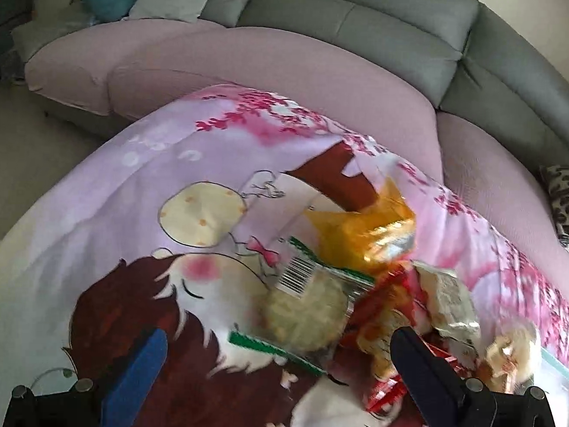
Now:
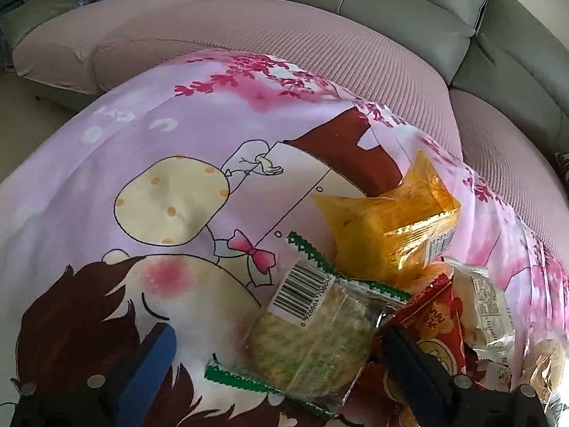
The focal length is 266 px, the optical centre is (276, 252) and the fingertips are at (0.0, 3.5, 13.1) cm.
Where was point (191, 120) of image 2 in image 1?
[212, 152]
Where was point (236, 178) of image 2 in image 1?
[250, 199]
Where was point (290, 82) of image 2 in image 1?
[289, 119]
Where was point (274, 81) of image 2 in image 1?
[276, 119]
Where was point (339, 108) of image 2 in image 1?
[329, 142]
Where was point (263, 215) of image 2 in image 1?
[271, 226]
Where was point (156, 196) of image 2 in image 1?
[190, 211]
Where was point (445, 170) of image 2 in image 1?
[417, 190]
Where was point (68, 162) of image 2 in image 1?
[110, 180]
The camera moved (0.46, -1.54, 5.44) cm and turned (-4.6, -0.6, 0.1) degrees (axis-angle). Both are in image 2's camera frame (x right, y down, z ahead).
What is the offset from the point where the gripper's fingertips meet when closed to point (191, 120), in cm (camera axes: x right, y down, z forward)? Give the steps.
Same point in image 1: (212, 152)
Lens distortion: too large to triangulate
Depth ≈ 17.4 cm
Right of the camera ≈ -6.4 cm
Down from the camera ≈ -9.8 cm
Offset = (right, down, depth) − fingertips = (-6.4, -9.8, 17.4) − (0.0, 3.5, 13.1) = (-6.4, -13.3, 4.3) cm
Would closing now pinch that exact spot? no
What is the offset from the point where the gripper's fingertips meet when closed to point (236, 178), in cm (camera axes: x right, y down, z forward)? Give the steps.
Same point in image 1: (250, 199)
Lens distortion: small
Without the rotation = (250, 199) rotated by (4.6, 0.6, -0.1) degrees = (252, 176)
Disparity in x = 252 − 236 = 16 px
Pixels from centre = 252 − 276 = -24 px
Depth = (focal length × move right − pixels from centre × move ahead) / disparity = (266 × 0.46 − (-24) × 5.44) / 16 = (122.36 − (-130.56)) / 16 = 252.92 / 16 = 15.8 cm
Right of the camera ≈ -2.5 cm
Down from the camera ≈ -4.6 cm
Offset = (right, down, depth) − fingertips = (-2.5, -4.6, 15.8) − (0.0, 3.5, 13.1) = (-2.5, -8.1, 2.7) cm
Would closing now pinch that exact spot? no
